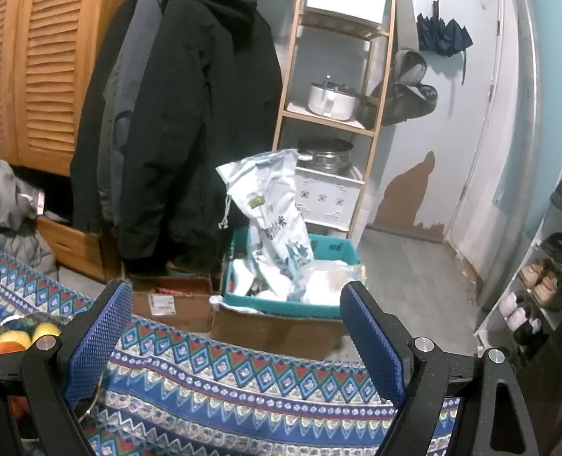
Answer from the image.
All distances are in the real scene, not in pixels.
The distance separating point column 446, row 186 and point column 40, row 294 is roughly 202.5 cm.
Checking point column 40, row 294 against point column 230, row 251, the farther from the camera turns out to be point column 230, row 251.
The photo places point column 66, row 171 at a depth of 69.6 cm.
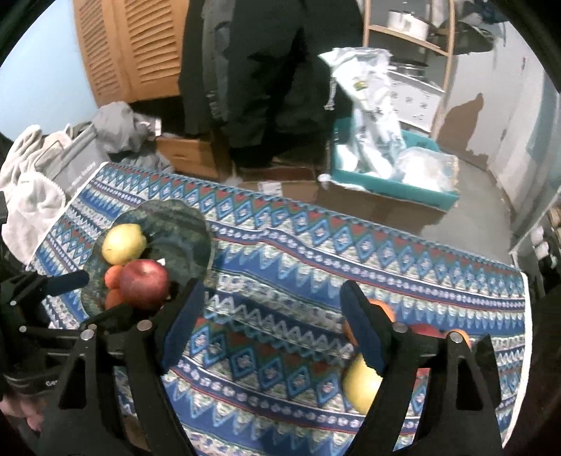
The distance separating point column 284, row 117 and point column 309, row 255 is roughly 45.3 cm.
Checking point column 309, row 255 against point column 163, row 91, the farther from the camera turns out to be point column 163, row 91.
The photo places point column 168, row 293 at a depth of 25.6 cm.
